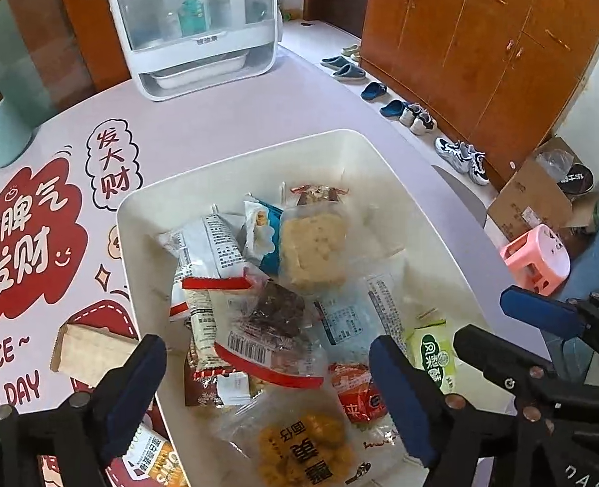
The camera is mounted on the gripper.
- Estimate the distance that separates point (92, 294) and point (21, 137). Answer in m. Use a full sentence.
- Going straight from point (92, 294) to point (21, 137) covers 0.407 m.
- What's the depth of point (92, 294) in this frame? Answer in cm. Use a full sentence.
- The estimated depth of point (92, 294) from the camera is 26.2 cm.
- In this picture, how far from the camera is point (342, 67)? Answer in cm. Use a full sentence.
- Point (342, 67) sits 181.9 cm from the camera.
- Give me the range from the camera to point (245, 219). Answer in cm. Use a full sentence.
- From the lens, point (245, 219) is about 28.2 cm away.
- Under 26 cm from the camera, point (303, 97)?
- nope
